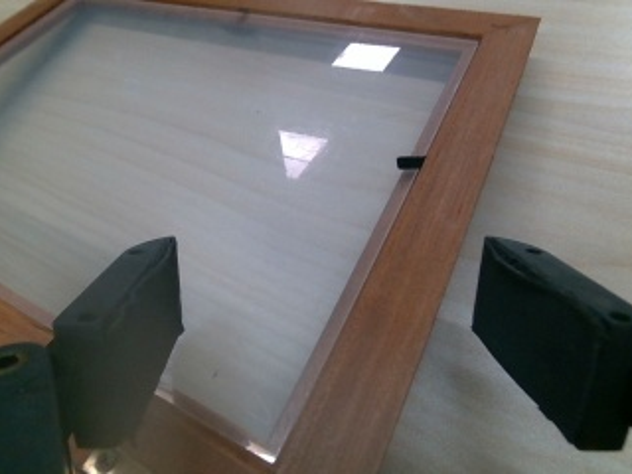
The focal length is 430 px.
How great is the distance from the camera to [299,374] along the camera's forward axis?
0.137 meters

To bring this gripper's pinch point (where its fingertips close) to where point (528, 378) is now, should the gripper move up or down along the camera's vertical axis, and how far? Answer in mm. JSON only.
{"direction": "down", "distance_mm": 20}

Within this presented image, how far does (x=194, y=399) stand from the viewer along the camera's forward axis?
0.139m

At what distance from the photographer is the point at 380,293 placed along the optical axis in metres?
0.102

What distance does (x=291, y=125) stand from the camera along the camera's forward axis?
18.4 cm

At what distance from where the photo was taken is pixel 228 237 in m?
0.164

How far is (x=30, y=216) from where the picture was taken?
188 millimetres

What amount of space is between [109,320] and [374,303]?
0.058 m

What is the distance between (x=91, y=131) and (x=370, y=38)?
0.466ft

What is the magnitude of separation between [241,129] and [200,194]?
3.6 cm

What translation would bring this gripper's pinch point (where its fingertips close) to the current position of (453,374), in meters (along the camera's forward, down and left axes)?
(0.017, 0.034, -0.039)

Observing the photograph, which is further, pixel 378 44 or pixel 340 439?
pixel 378 44

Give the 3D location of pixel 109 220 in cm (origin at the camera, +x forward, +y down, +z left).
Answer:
(17.9, -0.7, 8.9)

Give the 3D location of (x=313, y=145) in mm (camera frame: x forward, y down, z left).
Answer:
(177, -38, 2)

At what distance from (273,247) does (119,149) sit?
9.7cm

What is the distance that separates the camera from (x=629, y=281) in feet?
0.437

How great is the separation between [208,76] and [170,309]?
0.156 meters

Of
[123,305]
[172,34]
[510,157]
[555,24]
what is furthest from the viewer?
[172,34]

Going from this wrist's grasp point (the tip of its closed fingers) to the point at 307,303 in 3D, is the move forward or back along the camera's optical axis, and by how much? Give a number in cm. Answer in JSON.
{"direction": "forward", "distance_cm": 3.5}

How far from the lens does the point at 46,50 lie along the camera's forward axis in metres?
0.246

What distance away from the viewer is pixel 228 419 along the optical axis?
13.4 cm

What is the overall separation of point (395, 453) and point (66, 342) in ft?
0.320

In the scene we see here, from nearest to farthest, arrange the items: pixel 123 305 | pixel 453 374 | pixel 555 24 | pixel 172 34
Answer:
pixel 123 305, pixel 453 374, pixel 555 24, pixel 172 34

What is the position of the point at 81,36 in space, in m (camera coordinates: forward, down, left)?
(0.246, -0.120, 0.139)

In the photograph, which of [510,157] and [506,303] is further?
[510,157]

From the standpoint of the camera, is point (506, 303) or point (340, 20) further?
point (340, 20)

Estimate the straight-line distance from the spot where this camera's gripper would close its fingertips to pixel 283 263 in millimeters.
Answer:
45
